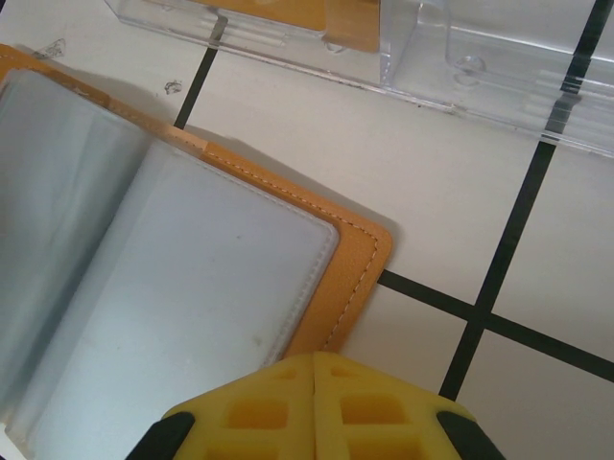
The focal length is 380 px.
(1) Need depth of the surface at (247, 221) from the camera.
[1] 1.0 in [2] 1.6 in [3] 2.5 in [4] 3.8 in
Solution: 4
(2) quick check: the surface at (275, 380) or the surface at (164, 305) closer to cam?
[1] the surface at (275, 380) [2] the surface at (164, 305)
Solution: 1
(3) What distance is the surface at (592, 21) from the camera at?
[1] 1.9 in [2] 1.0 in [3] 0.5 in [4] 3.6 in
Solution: 4
